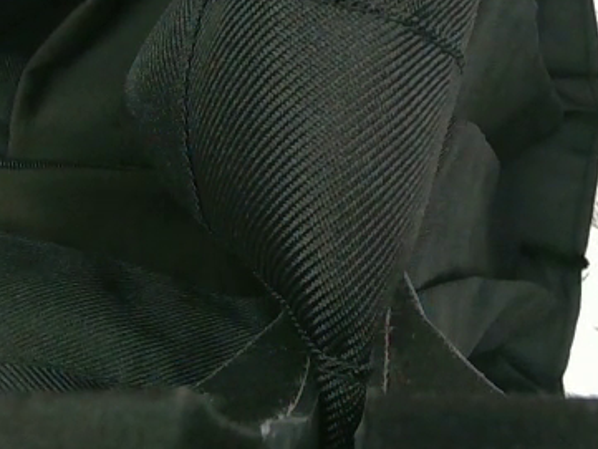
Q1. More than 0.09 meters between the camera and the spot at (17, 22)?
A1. yes

